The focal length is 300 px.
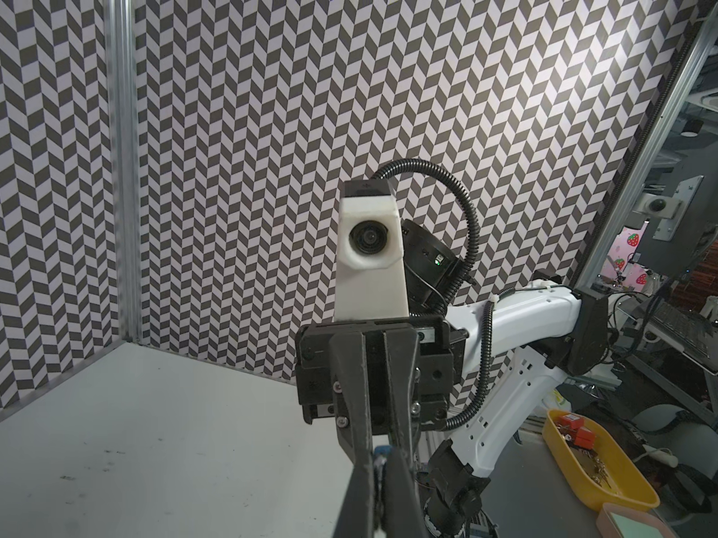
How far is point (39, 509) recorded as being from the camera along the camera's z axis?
0.396 meters

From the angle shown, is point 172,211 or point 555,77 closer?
point 555,77

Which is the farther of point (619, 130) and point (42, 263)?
point (619, 130)

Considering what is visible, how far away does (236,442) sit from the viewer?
21.42 inches

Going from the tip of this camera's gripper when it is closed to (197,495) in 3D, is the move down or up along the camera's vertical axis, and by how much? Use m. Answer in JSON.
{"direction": "down", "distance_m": 0.270}

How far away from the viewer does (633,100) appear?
59.1 cm

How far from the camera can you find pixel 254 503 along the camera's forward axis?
455 mm

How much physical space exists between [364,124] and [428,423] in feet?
1.881

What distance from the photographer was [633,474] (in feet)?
2.009

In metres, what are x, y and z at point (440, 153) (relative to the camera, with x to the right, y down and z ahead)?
(0.174, -0.220, 0.638)

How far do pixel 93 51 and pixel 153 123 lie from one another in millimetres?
118

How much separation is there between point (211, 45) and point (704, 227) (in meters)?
0.900

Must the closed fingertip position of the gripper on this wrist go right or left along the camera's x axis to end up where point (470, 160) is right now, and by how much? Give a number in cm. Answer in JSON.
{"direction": "right", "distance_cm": 23.1}

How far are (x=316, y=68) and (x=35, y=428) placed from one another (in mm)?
757

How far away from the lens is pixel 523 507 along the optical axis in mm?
548

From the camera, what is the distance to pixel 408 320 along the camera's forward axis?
194 millimetres

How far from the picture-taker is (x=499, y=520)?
51.2cm

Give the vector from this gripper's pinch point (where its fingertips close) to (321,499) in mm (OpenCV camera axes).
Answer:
(-67, 309, 396)

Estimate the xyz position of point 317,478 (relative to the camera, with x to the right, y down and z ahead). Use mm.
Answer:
(-75, 355, 517)

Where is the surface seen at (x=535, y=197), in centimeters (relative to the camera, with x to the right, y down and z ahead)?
(38.0, -14.2, 64.6)

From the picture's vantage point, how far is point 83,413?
53.2cm

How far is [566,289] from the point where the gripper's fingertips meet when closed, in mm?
412

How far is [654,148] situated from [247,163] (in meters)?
0.812

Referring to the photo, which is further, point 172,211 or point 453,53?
point 172,211

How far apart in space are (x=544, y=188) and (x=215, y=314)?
32.15 inches
